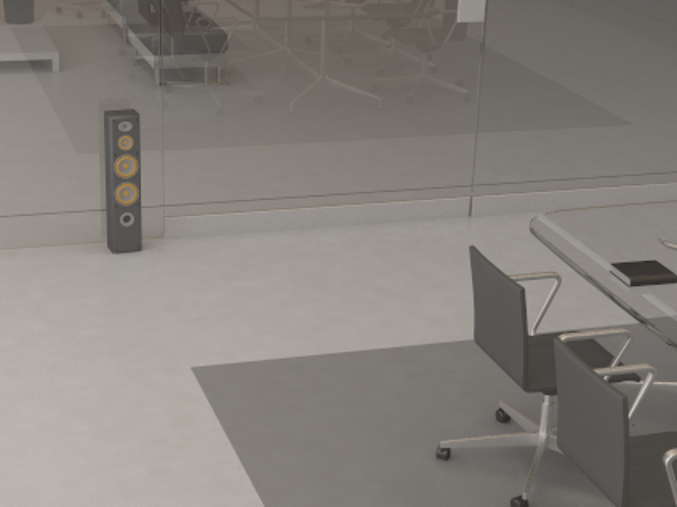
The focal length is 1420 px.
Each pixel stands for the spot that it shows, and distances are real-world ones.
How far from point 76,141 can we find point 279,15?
1.19m

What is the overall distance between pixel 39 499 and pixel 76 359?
1.16m

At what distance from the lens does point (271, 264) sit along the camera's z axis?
704 cm

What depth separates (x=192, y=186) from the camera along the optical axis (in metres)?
7.29

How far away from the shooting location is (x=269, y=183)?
7412mm

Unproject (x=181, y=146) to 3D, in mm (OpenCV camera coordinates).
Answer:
(-794, -540, 7190)

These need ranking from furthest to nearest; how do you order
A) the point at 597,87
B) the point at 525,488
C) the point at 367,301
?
the point at 597,87
the point at 367,301
the point at 525,488

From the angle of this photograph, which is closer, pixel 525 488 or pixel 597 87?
pixel 525 488

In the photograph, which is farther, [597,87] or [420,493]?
[597,87]

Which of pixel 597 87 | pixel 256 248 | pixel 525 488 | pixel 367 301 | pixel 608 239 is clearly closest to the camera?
pixel 525 488

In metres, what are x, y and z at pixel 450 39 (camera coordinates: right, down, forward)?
(0.58, -1.11, 7.45)

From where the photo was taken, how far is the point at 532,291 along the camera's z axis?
6833 mm

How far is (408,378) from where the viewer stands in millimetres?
5857

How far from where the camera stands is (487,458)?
5.24 m

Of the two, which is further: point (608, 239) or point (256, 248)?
point (256, 248)

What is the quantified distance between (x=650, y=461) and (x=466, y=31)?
3.58 m

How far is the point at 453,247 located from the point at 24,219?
2190 millimetres

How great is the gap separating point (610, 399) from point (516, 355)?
846 millimetres

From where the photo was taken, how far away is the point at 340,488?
4982 mm

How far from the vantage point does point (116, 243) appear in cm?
707

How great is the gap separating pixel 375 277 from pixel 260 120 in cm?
104

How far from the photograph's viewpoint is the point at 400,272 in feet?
23.0

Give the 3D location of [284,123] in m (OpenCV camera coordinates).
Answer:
(-0.28, -0.66, 7.32)
